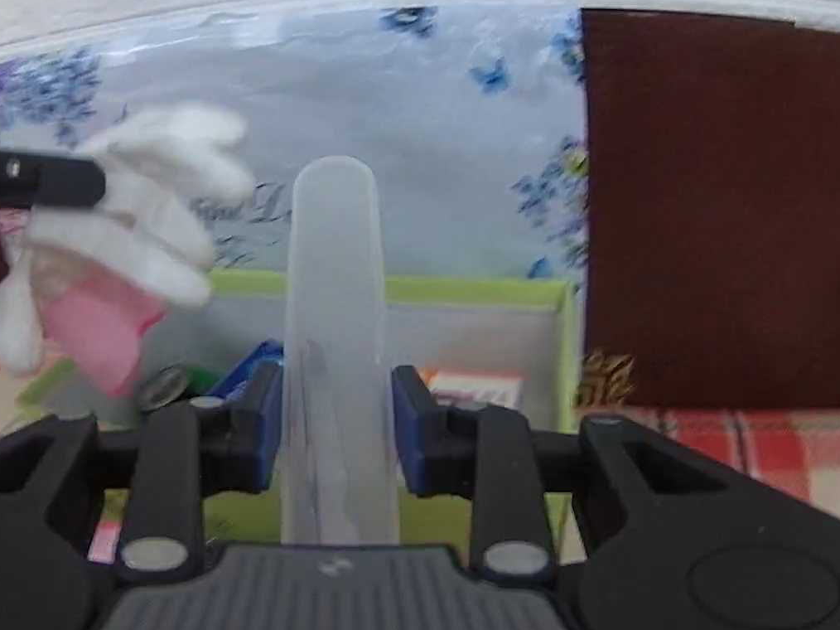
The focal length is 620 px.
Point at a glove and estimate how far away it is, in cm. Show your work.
Location: (168, 156)
Edges: (58, 209), (210, 288)
Span in pixels = √((210 − 58)² + (288 − 209)²) = 171 px
Physical span ≈ 6.4 cm
Distance = focal length × physical span / span in pixels = 620 × 6.4 / 171 = 23.2 cm
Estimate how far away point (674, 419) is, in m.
0.33
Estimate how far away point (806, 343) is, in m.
0.29
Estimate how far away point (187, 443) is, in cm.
8.0
